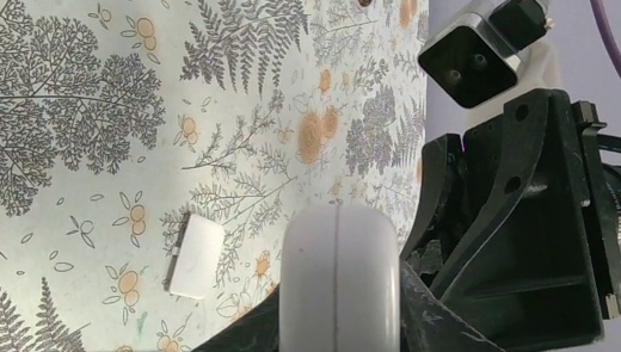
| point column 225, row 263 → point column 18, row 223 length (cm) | 14.9 |
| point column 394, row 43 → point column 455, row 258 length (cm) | 47.8 |
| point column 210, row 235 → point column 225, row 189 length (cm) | 3.3 |
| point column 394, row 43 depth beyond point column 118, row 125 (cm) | 35.2 |
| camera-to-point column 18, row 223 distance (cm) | 22.4 |
